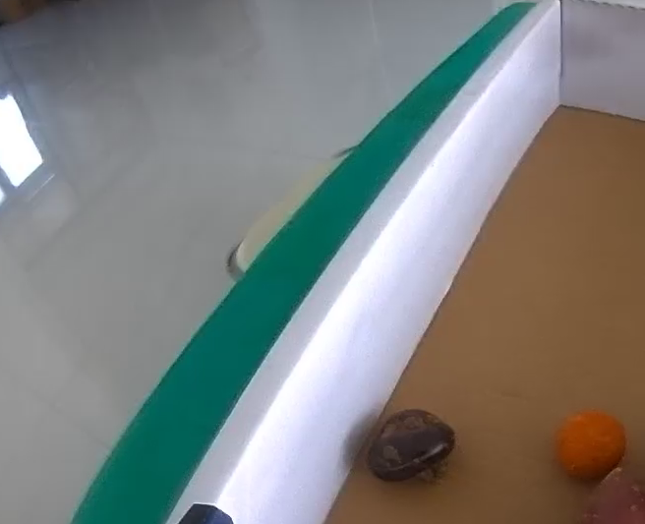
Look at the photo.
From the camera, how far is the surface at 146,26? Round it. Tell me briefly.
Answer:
I'd say 279 centimetres.
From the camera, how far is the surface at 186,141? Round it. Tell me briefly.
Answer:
I'd say 179 centimetres.
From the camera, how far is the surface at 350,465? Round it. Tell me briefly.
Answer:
I'd say 28 centimetres.
